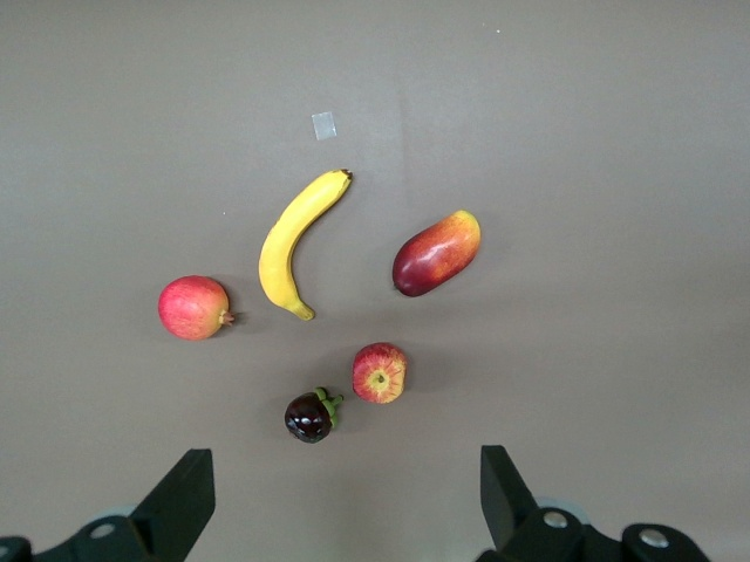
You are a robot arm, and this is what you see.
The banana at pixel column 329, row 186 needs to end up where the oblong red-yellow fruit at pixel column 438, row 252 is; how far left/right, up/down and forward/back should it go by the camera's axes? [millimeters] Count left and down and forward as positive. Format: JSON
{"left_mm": -123, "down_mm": 76, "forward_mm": -11}
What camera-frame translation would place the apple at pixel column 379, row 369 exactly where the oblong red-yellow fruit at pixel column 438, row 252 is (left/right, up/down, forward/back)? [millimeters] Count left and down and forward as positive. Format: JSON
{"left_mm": -67, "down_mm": -134, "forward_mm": -18}
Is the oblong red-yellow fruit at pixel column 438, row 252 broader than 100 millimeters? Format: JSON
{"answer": false}
